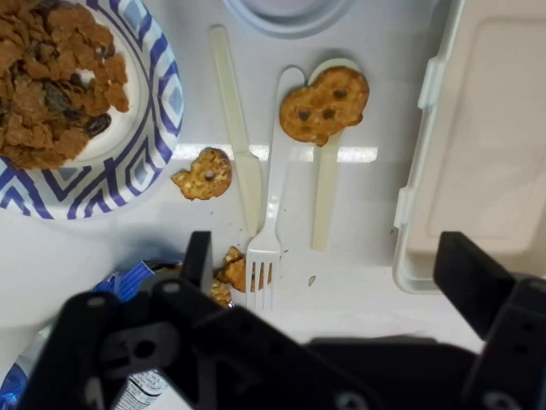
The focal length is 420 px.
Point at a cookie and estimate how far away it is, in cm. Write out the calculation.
Position in the image: (323, 107)
Edge pixels: (285, 132), (366, 81)
Span in the image = √((366 - 285)² + (132 - 81)²) = 96 px
Real span ≈ 6.1 cm
Depth = focal length × real span / span in the image = 420 × 6.1 / 96 = 26.7 cm
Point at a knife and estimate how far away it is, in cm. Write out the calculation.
Position in the image: (247, 161)
Edge pixels: (220, 25), (258, 224)
Span in the image = √((258 - 220)² + (224 - 25)²) = 203 px
Real span ≈ 14.0 cm
Depth = focal length × real span / span in the image = 420 × 14.0 / 203 = 29.0 cm
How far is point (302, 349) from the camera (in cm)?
8.5
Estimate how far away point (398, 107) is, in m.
0.290
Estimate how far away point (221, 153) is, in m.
0.289
